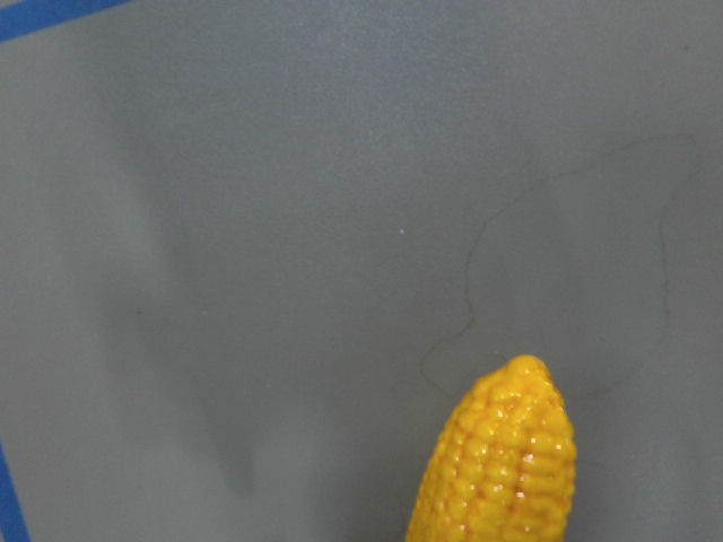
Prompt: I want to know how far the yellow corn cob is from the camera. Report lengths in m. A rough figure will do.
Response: 0.13 m.

